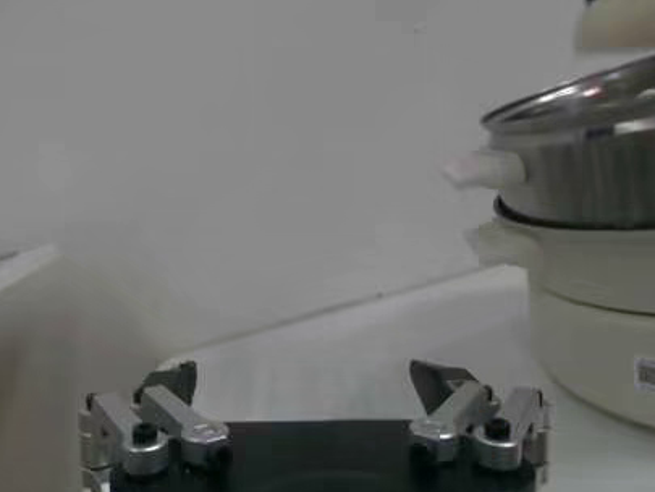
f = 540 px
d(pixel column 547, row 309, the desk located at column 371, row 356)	221 millimeters
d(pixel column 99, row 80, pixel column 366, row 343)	483 millimeters
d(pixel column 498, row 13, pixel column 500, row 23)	12 millimeters
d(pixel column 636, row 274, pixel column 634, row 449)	118 millimeters
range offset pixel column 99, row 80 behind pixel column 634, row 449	319 millimeters
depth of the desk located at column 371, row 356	587 millimeters
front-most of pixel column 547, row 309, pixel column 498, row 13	pixel column 547, row 309
